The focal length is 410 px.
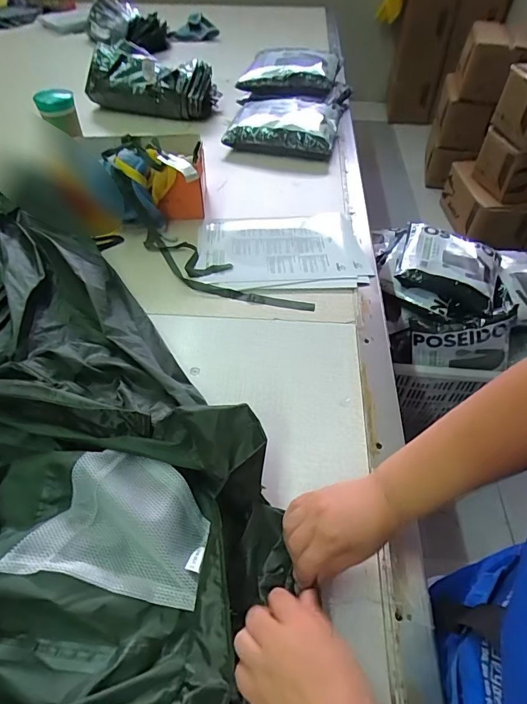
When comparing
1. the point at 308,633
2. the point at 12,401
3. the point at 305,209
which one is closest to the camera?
the point at 308,633

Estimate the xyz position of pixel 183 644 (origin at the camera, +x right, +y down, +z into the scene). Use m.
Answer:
(-0.075, 0.276, 0.391)

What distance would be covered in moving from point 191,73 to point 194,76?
0.012 metres

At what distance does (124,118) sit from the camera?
1.216 m

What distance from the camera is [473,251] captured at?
1.245m

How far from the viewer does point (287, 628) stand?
0.338m

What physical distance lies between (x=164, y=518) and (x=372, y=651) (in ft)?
0.790

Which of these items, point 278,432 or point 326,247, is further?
point 326,247

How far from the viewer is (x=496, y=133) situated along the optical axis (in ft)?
7.179

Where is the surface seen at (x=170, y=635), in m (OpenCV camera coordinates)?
(-0.088, 0.269, 0.394)

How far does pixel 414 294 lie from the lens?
1183 millimetres

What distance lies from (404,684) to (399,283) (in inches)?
38.81

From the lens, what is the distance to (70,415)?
514 millimetres

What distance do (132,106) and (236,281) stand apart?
2.647ft

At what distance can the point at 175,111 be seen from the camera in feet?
3.806

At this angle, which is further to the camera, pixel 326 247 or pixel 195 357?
pixel 326 247

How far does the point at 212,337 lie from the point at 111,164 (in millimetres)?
380

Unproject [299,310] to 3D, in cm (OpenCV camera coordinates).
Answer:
(6.1, -7.1, 71.0)

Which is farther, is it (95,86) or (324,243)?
(95,86)

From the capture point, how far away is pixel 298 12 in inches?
86.30

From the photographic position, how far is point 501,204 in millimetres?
2370

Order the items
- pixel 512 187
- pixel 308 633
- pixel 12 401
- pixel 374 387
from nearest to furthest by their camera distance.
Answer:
pixel 308 633, pixel 12 401, pixel 374 387, pixel 512 187

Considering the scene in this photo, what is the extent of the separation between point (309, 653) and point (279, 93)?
4.212ft
